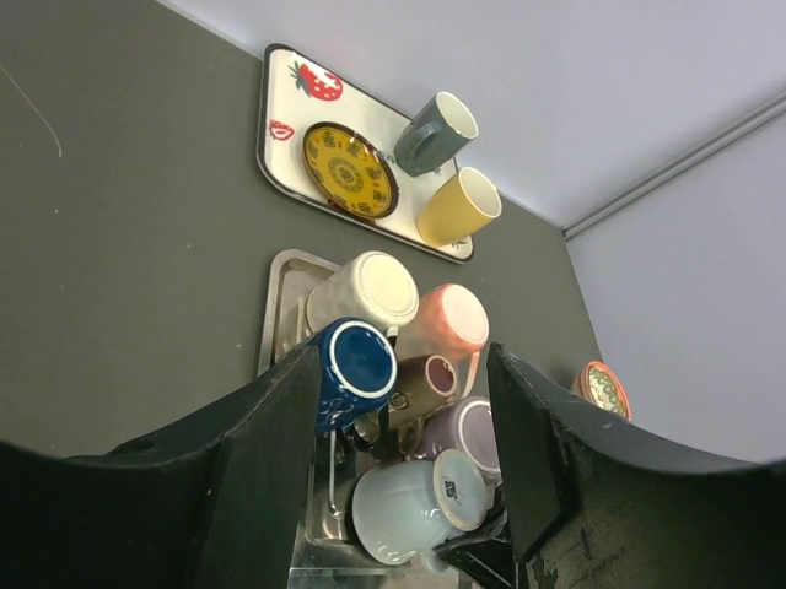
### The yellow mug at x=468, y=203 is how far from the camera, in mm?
approx. 613 mm

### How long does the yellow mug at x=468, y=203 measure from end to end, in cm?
approx. 12.2 cm

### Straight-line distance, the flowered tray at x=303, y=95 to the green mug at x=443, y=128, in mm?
approx. 198 mm

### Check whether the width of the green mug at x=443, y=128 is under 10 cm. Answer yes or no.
yes

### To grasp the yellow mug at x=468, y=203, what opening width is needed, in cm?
approx. 7.4 cm

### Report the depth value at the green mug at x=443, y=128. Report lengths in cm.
approx. 65.4 cm

